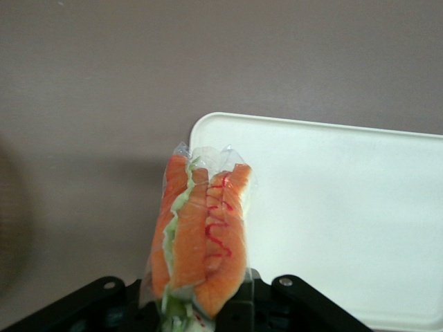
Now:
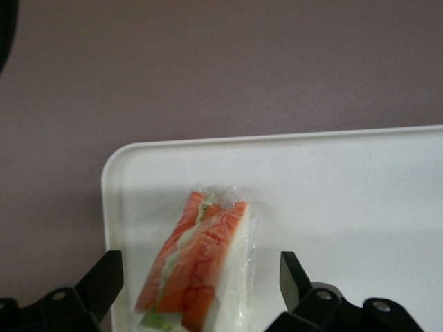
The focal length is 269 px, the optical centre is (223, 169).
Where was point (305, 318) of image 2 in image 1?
on the gripper
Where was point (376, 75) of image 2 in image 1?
[389, 92]
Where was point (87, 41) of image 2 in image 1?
[190, 30]
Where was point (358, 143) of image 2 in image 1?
[368, 136]
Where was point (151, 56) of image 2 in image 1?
[236, 50]
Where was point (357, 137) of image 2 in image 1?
[368, 132]
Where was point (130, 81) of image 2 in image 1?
[218, 65]
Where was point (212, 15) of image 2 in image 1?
[286, 27]
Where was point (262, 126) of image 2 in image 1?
[306, 114]
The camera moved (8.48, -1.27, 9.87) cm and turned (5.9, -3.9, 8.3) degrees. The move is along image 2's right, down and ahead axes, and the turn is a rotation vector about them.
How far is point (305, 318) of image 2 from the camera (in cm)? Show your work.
Same point in image 1: it moves with the camera, so can't triangulate
Estimated depth: about 9.1 cm
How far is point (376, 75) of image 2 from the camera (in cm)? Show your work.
Same point in image 1: (389, 92)
Lens distortion: small
Corrected for the turn = (389, 92) rotated by (-5.9, 3.9, -8.3) degrees = (399, 94)
Shift in x = 399 - 376 = 23 px
Pixels from centre = 399 - 223 = 176 px
Depth = (focal length * move right - pixels from centre * move ahead) / shift = (269 * 8.48 - 176 * 9.87) / 23 = (2281.12 - 1737.12) / 23 = 544 / 23 = 23.7 cm
